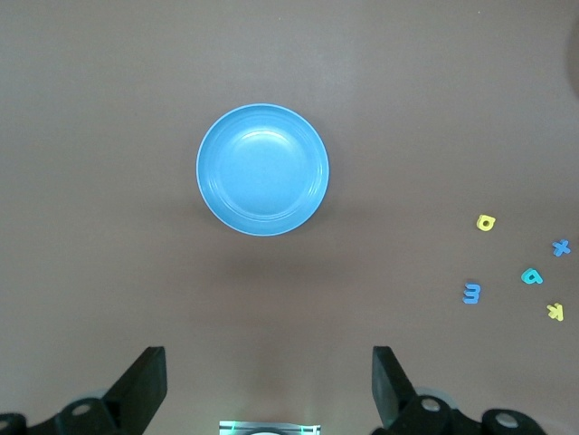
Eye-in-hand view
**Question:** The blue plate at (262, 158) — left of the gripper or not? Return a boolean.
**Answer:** true

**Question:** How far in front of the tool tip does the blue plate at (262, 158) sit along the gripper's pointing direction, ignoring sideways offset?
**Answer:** approx. 38.5 centimeters

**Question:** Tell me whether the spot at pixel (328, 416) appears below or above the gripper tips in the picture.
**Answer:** below

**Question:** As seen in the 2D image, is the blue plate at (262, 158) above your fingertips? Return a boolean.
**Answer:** true

